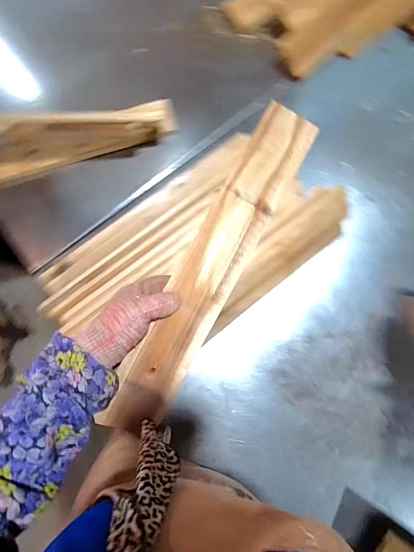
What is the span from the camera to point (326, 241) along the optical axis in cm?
60.7

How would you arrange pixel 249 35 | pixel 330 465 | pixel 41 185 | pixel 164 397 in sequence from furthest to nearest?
1. pixel 249 35
2. pixel 41 185
3. pixel 330 465
4. pixel 164 397

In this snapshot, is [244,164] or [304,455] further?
[304,455]

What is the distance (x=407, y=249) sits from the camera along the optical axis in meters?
0.61

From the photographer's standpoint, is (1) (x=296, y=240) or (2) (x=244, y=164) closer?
(2) (x=244, y=164)

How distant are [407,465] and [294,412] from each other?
0.20 m

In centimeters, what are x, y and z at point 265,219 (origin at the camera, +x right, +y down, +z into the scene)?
(8.0, -7.8, 44.2)

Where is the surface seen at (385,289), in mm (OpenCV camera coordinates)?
(325, 25, 590)

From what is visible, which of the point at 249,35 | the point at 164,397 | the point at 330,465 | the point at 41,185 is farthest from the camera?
the point at 249,35

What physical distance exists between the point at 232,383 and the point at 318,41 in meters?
0.72

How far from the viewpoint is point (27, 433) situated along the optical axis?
31.8 centimetres

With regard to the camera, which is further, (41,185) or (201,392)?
(41,185)

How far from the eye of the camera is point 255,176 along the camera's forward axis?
445 mm

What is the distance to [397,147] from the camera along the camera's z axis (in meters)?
0.67

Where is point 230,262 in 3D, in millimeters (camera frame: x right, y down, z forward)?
(32, -18, 432)

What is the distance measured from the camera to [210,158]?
623 millimetres

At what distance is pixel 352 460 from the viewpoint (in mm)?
543

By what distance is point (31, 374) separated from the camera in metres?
0.33

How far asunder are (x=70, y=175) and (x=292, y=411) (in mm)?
613

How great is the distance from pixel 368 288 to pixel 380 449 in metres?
0.28

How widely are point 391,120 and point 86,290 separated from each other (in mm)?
693

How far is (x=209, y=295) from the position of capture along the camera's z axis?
1.393 ft

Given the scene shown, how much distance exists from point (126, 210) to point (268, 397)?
436 millimetres
